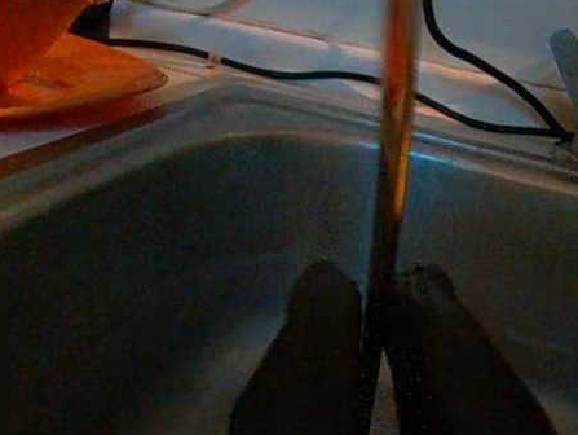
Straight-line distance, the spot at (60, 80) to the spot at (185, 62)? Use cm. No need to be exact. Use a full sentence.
distance from the spot at (60, 80) to the spot at (185, 62) is roughly 14 cm
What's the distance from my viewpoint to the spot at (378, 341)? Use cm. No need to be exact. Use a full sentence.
In camera coordinates, the spot at (378, 341) has a depth of 9 cm.
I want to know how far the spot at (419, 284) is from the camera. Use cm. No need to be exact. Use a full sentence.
Seen from the camera, the spot at (419, 284) lies at a depth of 9 cm.
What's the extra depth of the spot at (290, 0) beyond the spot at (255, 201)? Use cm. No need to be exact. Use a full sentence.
From the camera, the spot at (290, 0) is more distant than the spot at (255, 201) by 10 cm.
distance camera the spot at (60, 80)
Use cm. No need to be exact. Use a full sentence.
Along the camera's viewing axis, the spot at (60, 80) is 32 cm out.
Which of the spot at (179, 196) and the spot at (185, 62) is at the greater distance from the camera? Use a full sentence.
Of the spot at (179, 196) and the spot at (185, 62), the one with the larger depth is the spot at (185, 62).
